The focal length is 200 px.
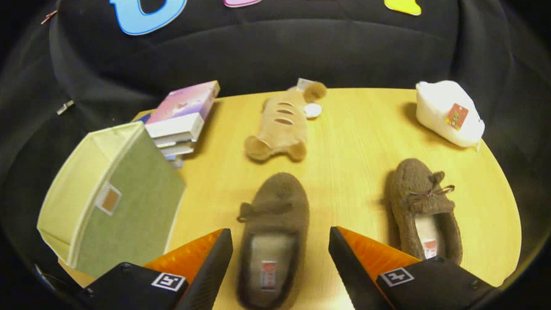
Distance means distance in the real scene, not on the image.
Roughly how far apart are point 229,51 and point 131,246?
0.642m

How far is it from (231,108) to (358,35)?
1.625 feet

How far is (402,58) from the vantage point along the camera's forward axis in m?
0.550

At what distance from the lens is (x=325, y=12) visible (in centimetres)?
45.1

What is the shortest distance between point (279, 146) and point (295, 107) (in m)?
0.117

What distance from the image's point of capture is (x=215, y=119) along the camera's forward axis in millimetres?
540

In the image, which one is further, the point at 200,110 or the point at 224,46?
the point at 224,46

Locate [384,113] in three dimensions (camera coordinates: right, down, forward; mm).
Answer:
(280, -122, 454)

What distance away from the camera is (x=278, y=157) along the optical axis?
40.2 cm

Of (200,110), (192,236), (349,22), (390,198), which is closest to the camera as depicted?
(390,198)

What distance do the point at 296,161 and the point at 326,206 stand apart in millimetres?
125

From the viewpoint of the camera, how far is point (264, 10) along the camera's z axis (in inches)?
17.66

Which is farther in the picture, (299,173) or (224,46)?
(224,46)

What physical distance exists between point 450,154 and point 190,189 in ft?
1.833

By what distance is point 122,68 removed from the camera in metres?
0.565

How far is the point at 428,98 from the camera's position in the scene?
31.8cm

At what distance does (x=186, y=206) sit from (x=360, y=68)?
69.9 cm

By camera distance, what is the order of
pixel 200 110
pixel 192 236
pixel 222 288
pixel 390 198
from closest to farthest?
pixel 222 288 < pixel 390 198 < pixel 192 236 < pixel 200 110

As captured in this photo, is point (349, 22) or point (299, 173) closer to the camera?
point (299, 173)

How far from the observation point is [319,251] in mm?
243

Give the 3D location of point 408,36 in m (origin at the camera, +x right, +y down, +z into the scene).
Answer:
(0.474, -0.487, 0.476)

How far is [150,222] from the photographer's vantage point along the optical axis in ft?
0.840

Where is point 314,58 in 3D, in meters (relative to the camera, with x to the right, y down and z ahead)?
(0.126, -0.361, 0.577)
